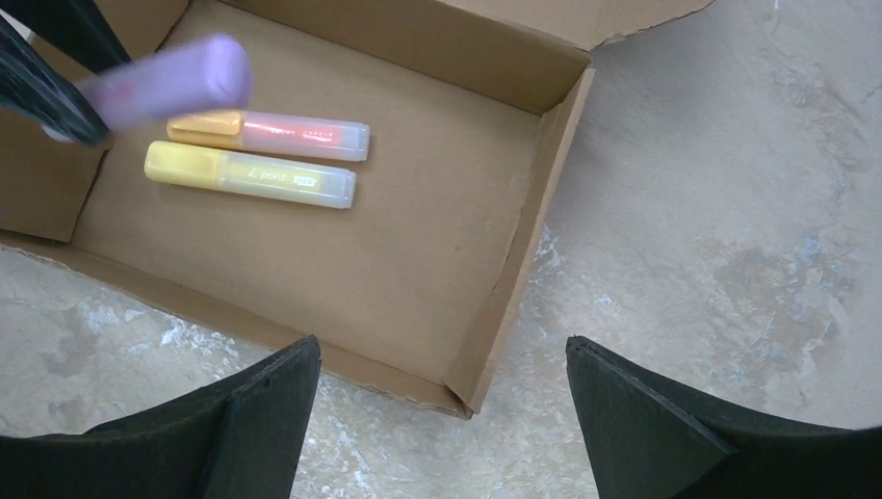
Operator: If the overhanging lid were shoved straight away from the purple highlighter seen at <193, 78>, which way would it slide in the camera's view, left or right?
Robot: right
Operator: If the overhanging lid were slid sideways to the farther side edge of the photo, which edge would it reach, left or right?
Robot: left
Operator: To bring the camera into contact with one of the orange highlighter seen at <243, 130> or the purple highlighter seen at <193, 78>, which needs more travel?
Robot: the orange highlighter
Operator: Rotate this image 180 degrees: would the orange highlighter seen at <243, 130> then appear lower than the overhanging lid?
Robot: no
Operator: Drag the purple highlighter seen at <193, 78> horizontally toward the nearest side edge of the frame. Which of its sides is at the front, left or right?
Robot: left
